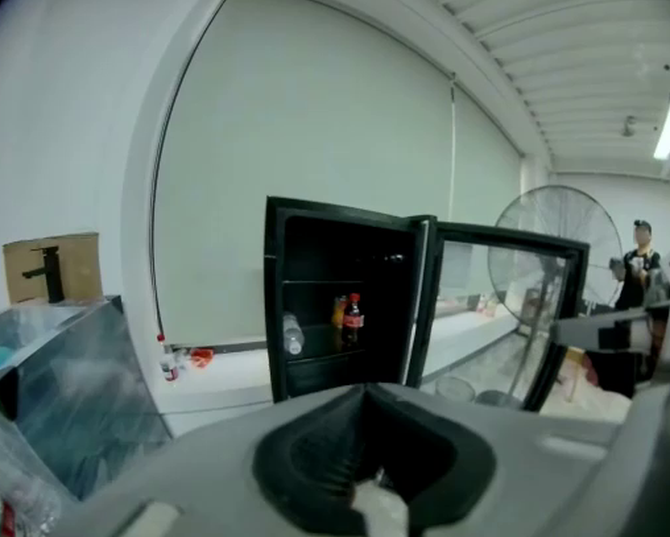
**Question:** Checking: how far is the spot at (288, 322) from my camera right now? Tell me briefly.
**Answer:** Estimated at 61cm.

**Question:** Checking: how far is the spot at (289, 132) from my camera right now? Tell me briefly.
**Answer:** Estimated at 87cm.

**Question:** Checking: how far is the spot at (356, 173) from my camera right now? Tell me briefly.
**Answer:** Estimated at 104cm.

**Question:** Checking: how far is the spot at (395, 184) from my camera right now? Tell me briefly.
**Answer:** Estimated at 115cm.

**Question:** Checking: how far is the spot at (296, 333) from my camera right now? Tell me briefly.
**Answer:** Estimated at 57cm.

**Question:** Checking: how far is the spot at (371, 106) from my camera right now? Tell me briefly.
**Answer:** Estimated at 101cm.

**Question:** What's the depth to the spot at (314, 173)? Tell me briefly.
**Answer:** Maybe 96cm.

